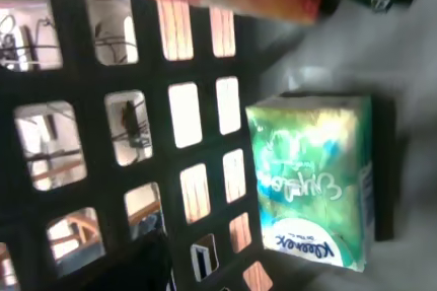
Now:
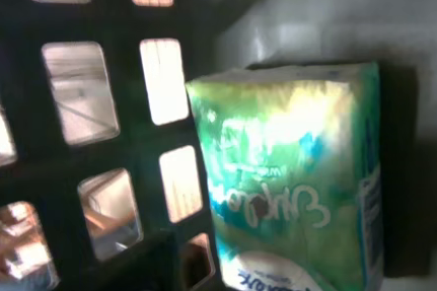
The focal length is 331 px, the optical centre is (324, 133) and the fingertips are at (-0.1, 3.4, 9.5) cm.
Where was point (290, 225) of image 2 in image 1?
[315, 199]
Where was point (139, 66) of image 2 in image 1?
[215, 96]
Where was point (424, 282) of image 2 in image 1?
[401, 242]
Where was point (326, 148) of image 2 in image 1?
[340, 149]
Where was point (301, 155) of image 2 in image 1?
[324, 154]
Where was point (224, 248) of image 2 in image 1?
[267, 218]
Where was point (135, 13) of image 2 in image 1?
[215, 62]
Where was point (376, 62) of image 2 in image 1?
[370, 95]
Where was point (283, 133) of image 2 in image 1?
[313, 140]
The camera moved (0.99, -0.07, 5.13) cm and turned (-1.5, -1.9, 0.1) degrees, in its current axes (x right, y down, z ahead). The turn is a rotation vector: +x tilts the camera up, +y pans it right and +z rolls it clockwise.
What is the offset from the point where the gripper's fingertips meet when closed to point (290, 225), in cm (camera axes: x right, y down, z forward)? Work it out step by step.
In image 1: (315, 199)
Lens distortion: small
Without the rotation = (315, 199) rotated by (1.5, 1.9, -0.1) degrees = (326, 190)
Parallax in x = 326 - 290 = 36 px
Pixels from centre = 326 - 324 = 2 px
Depth = (focal length * move right - pixels from centre * move ahead) / parallax = (331 * 0.99 - 2 * 5.13) / 36 = (327.69 - 10.26) / 36 = 317.43 / 36 = 8.8 cm
Right of the camera = (x - centre x) * depth / focal length = (290 - 324) * 8.8 / 331 = -0.9 cm
Down from the camera = (y - centre y) * depth / focal length = (225 - 133) * 8.8 / 331 = 2.4 cm
Offset = (right, down, depth) - fingertips = (-0.9, 2.4, 8.8) - (-0.1, 3.4, 9.5) = (-0.8, -1.0, -0.7) cm
Between the fingers? maybe
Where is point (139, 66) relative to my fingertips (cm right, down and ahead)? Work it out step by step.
In image 1: (215, 96)
Lens distortion: small
Without the rotation = (215, 96) rotated by (1.5, 1.9, -0.1) degrees = (227, 88)
Parallax in x = 227 - 139 = 88 px
Pixels from centre = 227 - 324 = -97 px
Depth = (focal length * move right - pixels from centre * move ahead) / parallax = (331 * 0.99 - (-97) * 5.13) / 88 = (327.69 - (-497.61)) / 88 = 825.3 / 88 = 9.4 cm
Right of the camera = (x - centre x) * depth / focal length = (139 - 324) * 9.4 / 331 = -5.3 cm
Down from the camera = (y - centre y) * depth / focal length = (66 - 133) * 9.4 / 331 = -1.9 cm
Offset = (right, down, depth) - fingertips = (-5.3, -1.9, 9.4) - (-0.1, 3.4, 9.5) = (-5.2, -5.3, -0.1) cm
Between the fingers? no
